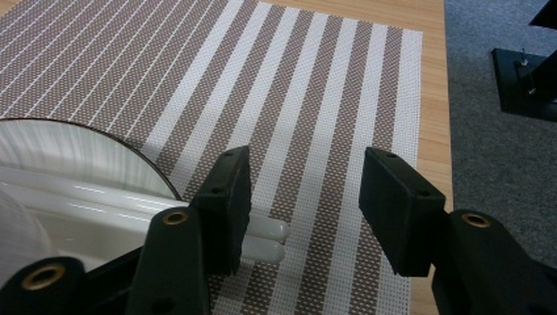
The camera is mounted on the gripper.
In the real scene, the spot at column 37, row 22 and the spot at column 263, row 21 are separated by 16 cm, point to point.
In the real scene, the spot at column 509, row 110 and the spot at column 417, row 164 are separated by 104 cm, point to point.
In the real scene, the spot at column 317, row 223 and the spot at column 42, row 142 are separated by 13 cm, point to point.
